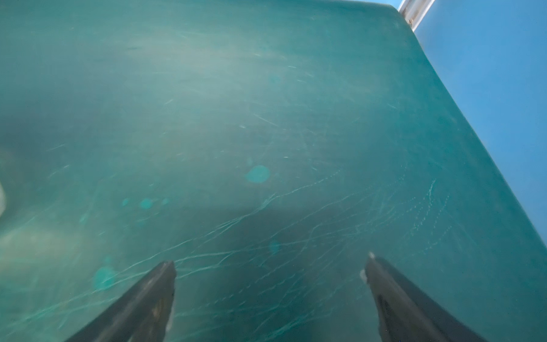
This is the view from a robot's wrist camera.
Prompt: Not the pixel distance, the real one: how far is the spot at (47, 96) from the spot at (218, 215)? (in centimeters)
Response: 19.3

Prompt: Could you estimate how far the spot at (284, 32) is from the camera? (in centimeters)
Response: 27.0

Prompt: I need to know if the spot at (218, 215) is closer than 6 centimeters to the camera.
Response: No

